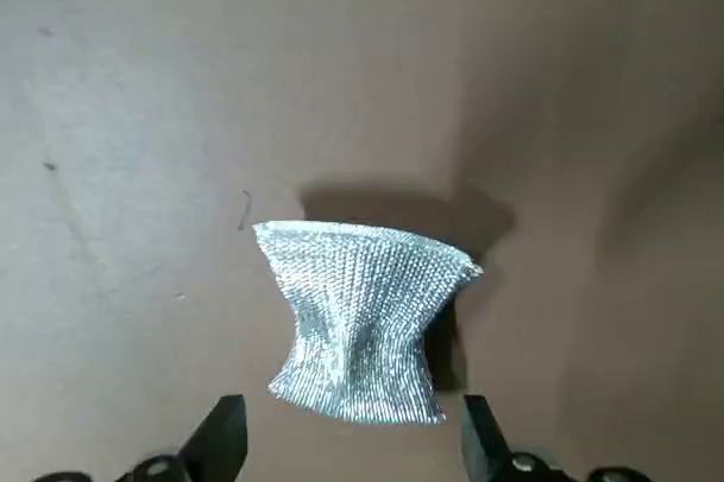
Question: Which gripper-frame move puts the fingers right at the shiny silver wrinkled cloth seen at (365, 289)? (in m)
Answer: 0.002 right, 0.033 up and 0.037 forward

